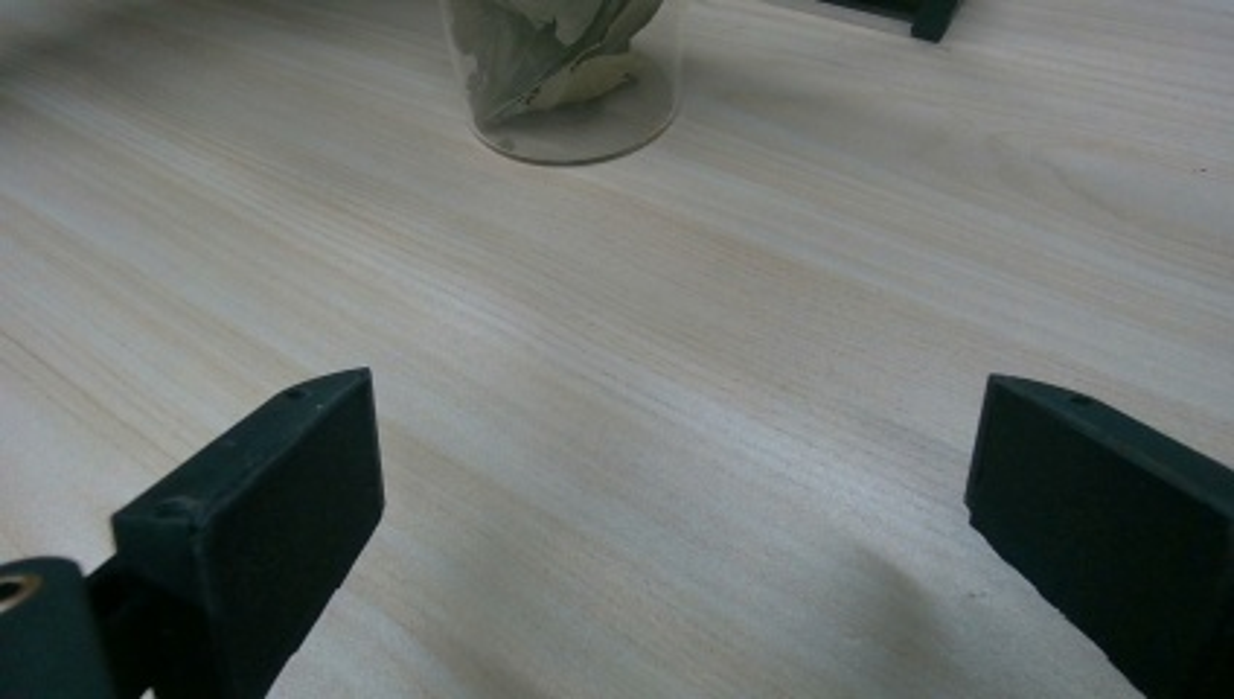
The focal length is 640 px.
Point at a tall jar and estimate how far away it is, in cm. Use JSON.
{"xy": [568, 65], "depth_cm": 15.7}
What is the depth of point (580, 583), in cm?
10.9
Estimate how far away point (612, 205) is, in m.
0.165
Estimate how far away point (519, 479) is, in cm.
12.1
